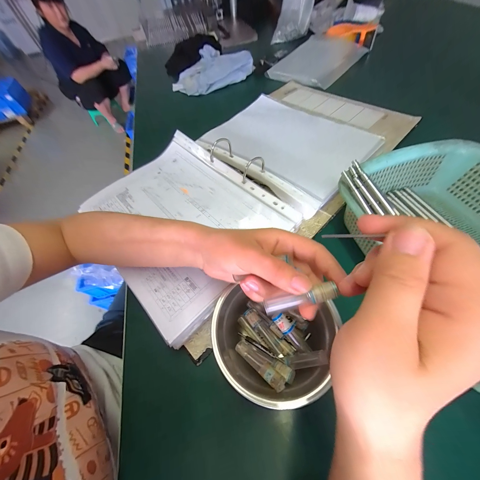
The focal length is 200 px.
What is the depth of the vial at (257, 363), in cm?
21.1
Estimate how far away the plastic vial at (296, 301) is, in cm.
16.0
